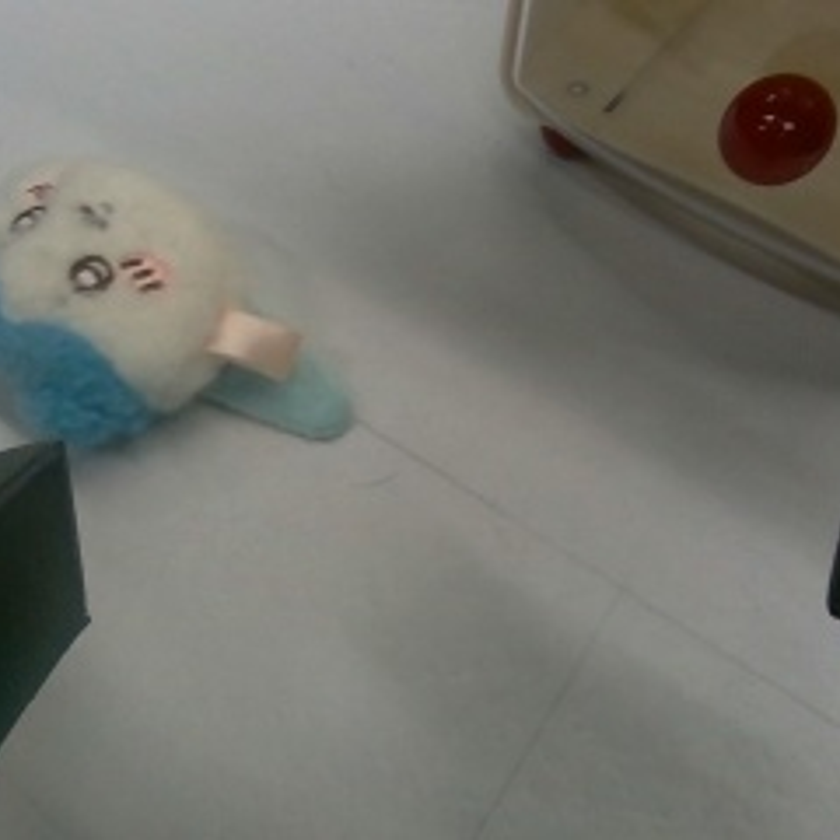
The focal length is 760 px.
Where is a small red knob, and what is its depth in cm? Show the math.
Pixel: (778, 127)
Endpoints: (777, 75), (777, 183)
Size in pixels = 183 − 75 = 108 px
Actual size ≈ 1.7 cm
Distance from the camera = focal length × actual size / size in pixels = 760 × 1.7 / 108 = 12.0 cm
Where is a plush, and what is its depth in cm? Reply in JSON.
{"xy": [99, 309], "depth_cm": 14.1}
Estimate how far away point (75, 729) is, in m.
0.136
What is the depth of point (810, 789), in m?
0.130
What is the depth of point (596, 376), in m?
0.168
